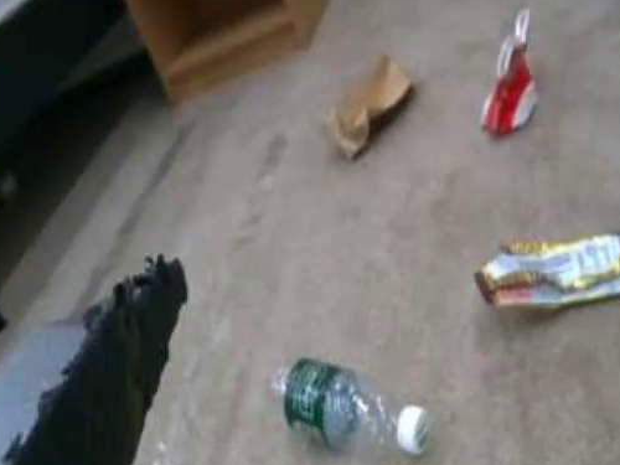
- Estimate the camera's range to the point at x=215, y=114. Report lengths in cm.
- Around 147.9 cm
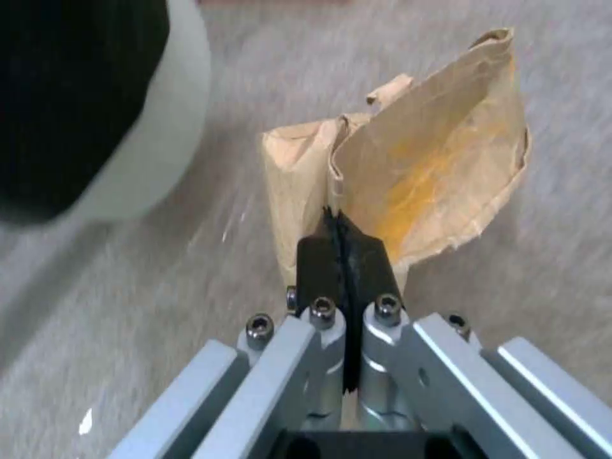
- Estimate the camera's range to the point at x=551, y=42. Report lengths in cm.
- Around 36.1 cm
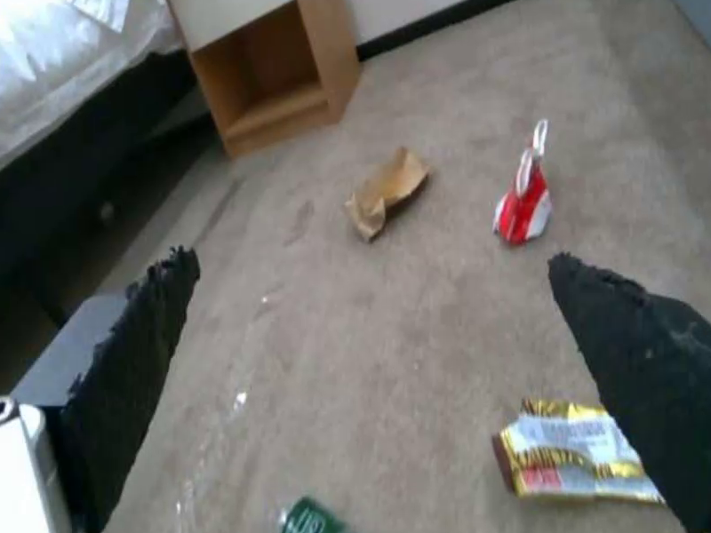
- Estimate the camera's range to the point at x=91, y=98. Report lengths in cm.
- Around 105.7 cm
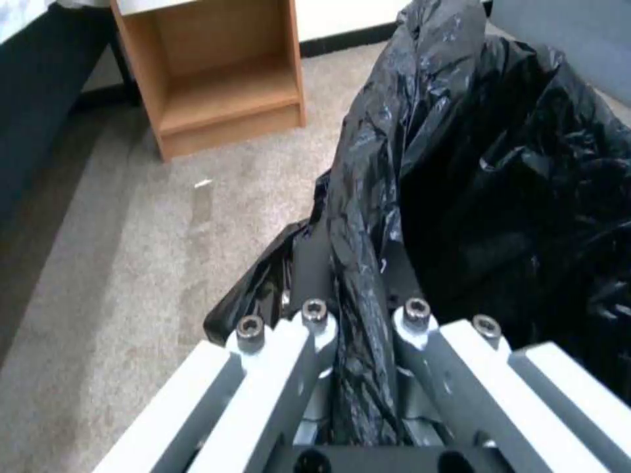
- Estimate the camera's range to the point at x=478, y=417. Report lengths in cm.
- Around 7.0 cm
